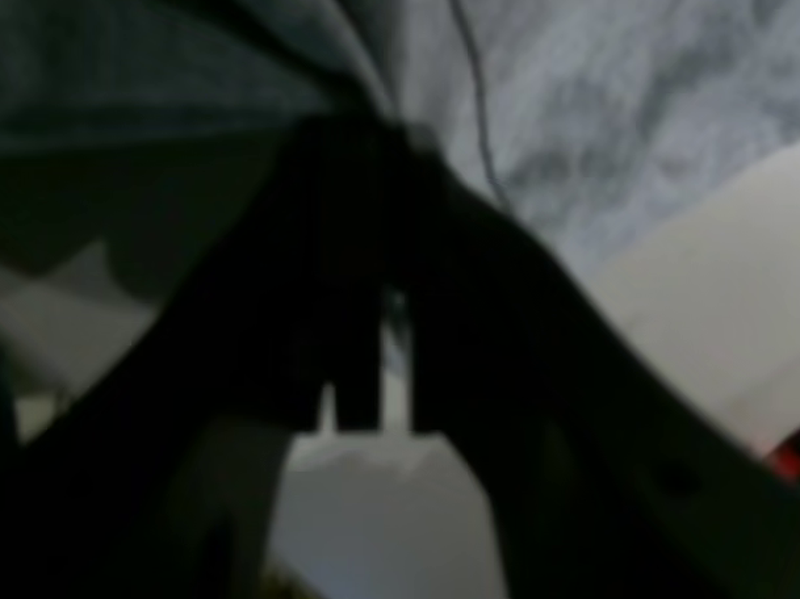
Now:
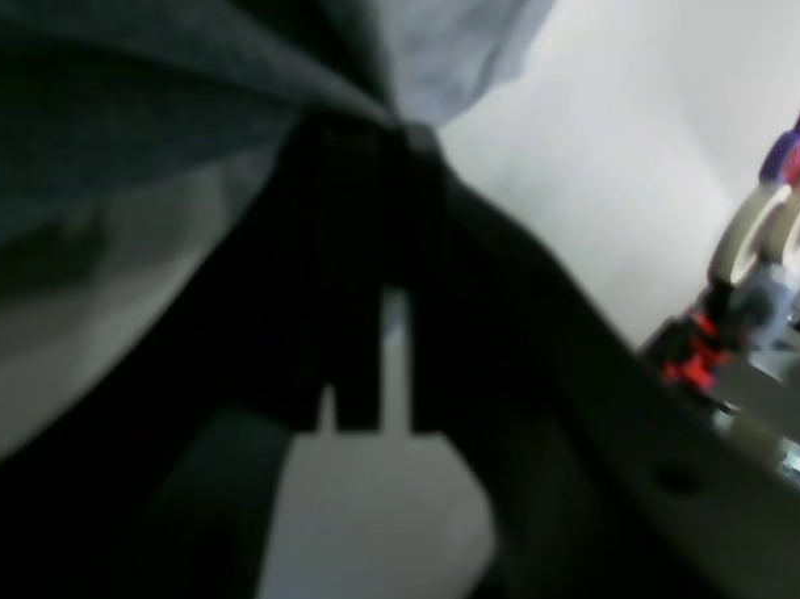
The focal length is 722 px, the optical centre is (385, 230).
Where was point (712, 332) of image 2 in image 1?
out of view
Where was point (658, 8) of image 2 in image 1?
out of view
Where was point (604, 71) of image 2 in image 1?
out of view
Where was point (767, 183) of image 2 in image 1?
out of view
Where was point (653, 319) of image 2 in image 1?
out of view
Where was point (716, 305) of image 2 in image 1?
out of view
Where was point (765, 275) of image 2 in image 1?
out of view
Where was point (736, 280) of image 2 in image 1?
out of view
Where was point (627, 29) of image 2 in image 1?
out of view
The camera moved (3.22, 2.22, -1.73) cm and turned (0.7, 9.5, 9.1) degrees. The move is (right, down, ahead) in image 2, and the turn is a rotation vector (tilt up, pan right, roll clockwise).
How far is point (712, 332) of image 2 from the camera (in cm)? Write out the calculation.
Match in image 1: out of view, so can't triangulate
Depth ≈ 80.2 cm
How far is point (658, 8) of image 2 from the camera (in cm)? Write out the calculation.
Match in image 1: out of view, so can't triangulate
Depth ≈ 36.1 cm
